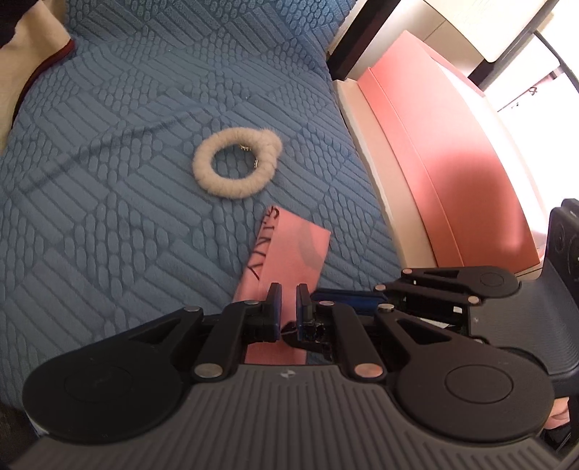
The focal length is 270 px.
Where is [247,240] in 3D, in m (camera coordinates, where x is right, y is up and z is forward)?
(-0.032, -0.006, 0.204)

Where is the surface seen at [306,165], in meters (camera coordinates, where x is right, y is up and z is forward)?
(0.016, 0.065, 0.261)

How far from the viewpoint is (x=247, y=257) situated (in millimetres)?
200

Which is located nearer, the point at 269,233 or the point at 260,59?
the point at 269,233

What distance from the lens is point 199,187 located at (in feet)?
0.671

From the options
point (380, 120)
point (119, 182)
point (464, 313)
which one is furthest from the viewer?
point (380, 120)

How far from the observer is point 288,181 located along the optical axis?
244 mm

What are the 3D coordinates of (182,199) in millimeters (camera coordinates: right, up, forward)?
(-80, 25, 195)

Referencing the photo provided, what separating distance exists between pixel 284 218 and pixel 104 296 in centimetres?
13.4

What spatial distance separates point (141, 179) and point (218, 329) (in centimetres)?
15.4

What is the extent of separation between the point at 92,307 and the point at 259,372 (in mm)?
143

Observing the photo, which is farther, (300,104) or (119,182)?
(300,104)

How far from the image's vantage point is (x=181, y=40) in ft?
0.835

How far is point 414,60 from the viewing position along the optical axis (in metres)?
0.298

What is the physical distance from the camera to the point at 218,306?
178mm

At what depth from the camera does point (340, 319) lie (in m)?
0.091

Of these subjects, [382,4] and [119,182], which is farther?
[382,4]

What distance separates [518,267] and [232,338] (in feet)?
0.893

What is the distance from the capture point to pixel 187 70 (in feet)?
0.798

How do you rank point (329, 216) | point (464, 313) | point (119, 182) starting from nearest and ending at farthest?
1. point (464, 313)
2. point (119, 182)
3. point (329, 216)

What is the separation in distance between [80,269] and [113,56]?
0.763 feet

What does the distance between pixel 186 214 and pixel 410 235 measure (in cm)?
23.7

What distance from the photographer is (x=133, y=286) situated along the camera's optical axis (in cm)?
15.8
